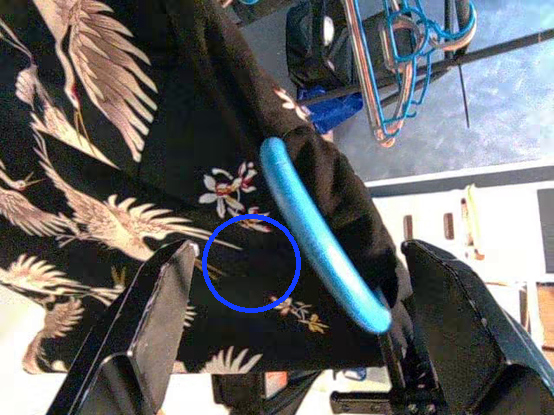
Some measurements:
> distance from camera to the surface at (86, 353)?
Around 7 cm
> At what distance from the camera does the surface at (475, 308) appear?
Around 7 cm
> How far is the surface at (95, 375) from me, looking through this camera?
Around 6 cm
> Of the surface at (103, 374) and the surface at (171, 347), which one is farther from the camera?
The surface at (171, 347)
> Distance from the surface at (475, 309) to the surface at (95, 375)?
Around 8 cm
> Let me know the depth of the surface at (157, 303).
Around 8 cm
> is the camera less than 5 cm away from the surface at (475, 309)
No
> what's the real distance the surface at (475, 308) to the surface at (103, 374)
Around 7 cm
